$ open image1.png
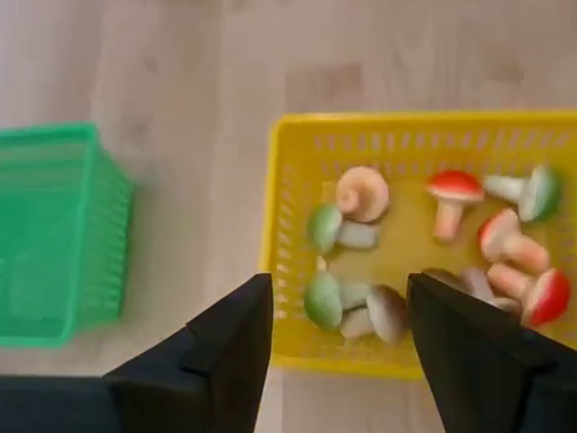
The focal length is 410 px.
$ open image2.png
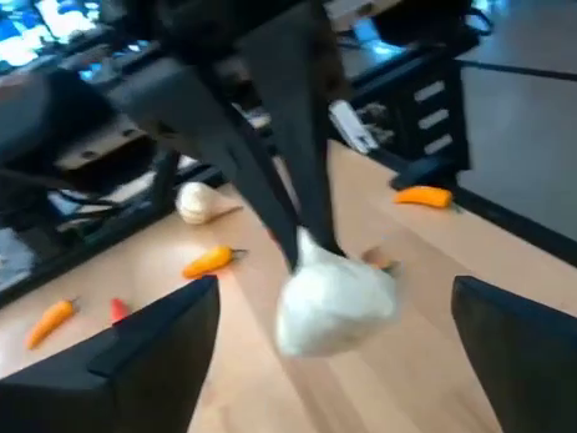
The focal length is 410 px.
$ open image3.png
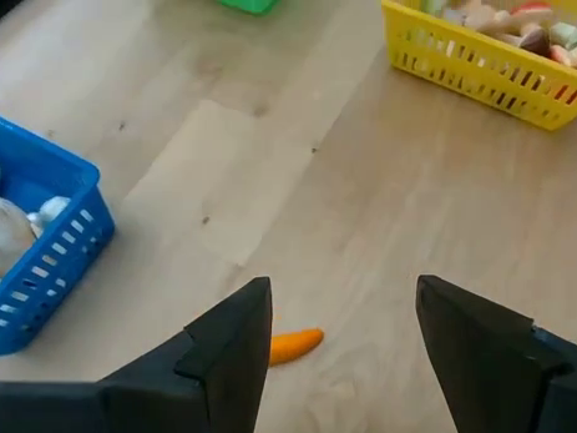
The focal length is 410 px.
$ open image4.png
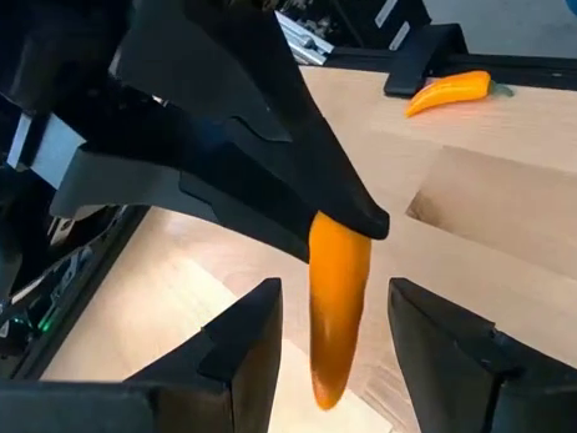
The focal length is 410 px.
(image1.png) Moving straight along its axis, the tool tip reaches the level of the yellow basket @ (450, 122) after 0.09 m.
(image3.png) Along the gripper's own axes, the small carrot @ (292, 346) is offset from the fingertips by 0.02 m left, 0.07 m down and 0.08 m forward.
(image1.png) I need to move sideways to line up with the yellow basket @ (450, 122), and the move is 0.05 m right.
